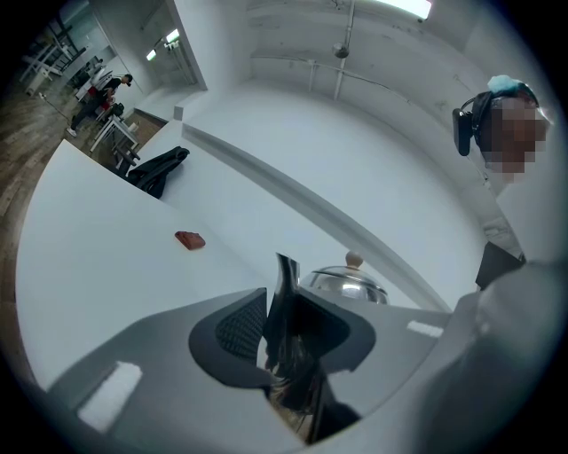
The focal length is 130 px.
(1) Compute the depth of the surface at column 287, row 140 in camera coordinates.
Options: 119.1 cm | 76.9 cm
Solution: 119.1 cm
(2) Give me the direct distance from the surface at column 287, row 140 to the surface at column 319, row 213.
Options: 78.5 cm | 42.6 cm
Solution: 78.5 cm
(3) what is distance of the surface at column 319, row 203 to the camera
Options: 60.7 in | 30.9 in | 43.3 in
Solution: 43.3 in
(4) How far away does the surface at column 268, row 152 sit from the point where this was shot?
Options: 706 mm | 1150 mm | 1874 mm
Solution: 1150 mm
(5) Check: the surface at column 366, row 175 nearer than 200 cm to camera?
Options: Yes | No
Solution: Yes
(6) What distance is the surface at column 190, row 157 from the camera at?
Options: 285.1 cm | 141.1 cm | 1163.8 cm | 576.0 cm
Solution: 141.1 cm
